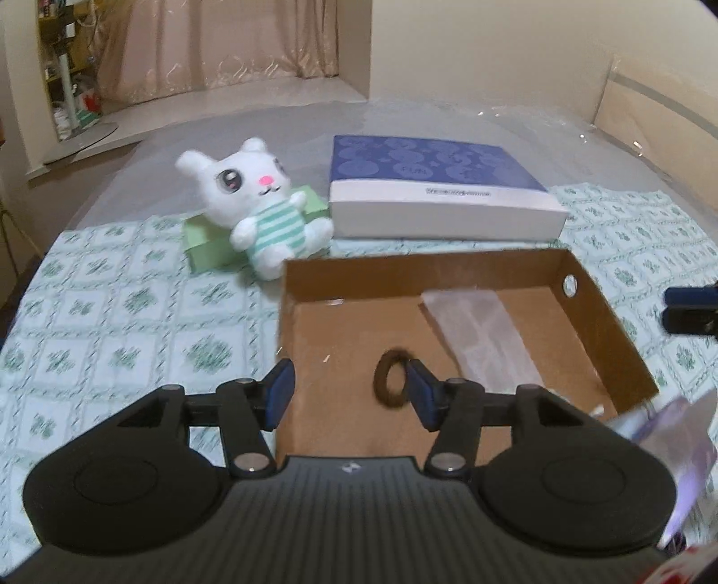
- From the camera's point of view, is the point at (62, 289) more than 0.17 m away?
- yes
